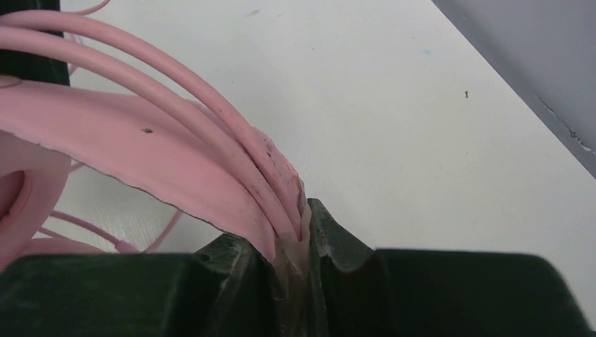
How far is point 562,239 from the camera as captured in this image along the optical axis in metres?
0.363

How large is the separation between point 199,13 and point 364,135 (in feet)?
0.952

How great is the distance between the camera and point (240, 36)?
423 mm

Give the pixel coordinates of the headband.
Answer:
[140, 161]

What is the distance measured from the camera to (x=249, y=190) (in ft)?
0.293

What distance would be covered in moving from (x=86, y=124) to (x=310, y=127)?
312mm

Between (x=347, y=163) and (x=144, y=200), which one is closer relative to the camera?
(x=144, y=200)

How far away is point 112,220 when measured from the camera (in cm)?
32.2

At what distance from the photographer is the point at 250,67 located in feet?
1.334

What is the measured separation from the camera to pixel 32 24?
0.092m

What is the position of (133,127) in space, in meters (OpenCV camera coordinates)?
(-0.045, -0.011, 0.084)

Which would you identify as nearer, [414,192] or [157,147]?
[157,147]

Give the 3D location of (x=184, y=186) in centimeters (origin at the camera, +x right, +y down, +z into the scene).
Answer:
(-3.0, 0.5, 8.2)

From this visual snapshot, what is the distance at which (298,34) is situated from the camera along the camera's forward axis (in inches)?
17.07

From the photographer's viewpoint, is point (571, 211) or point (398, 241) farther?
point (571, 211)

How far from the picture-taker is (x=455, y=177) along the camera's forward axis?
1.241 feet

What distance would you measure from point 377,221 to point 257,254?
290mm

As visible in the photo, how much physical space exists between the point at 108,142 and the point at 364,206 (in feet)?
1.009
